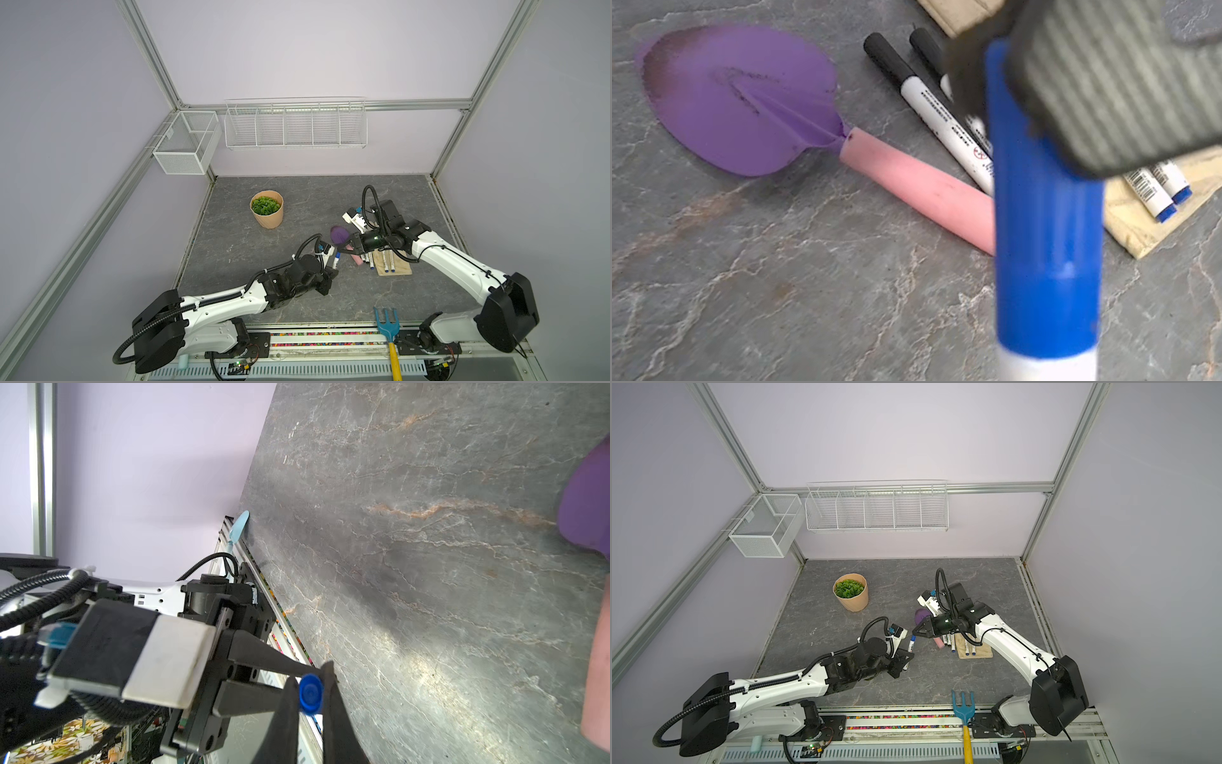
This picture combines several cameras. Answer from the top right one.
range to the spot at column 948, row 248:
25.6 cm
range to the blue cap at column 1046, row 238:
5.0 cm
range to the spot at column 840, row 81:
30.2 cm
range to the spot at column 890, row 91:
30.4 cm
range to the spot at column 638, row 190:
24.9 cm
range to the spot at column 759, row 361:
21.5 cm
